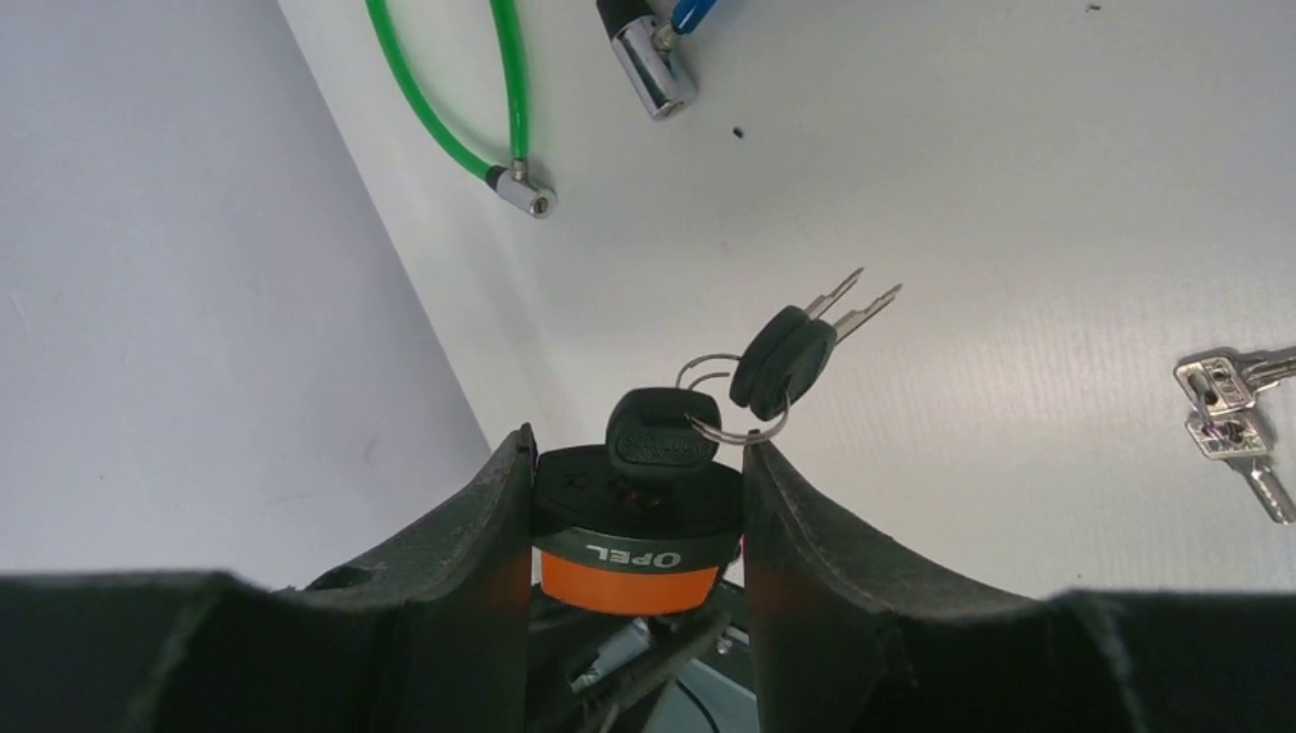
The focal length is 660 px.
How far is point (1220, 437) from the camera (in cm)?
20.8
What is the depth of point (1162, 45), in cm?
17.6
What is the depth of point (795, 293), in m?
0.32
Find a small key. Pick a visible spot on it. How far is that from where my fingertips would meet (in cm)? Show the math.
Where the fingertips would meet: at (646, 441), depth ≈ 14.9 cm
Small key: at (659, 451), depth ≈ 14.4 cm
Forward = object depth − fingertip depth = 14.4 − 14.9 = -0.5 cm
Right of the fingertips ≈ 0.3 cm
Down from the fingertips ≈ 0.1 cm
Total distance = √(forward² + right² + down²) = √((-0.5)² + 0.3² + 0.1²) = 0.6 cm
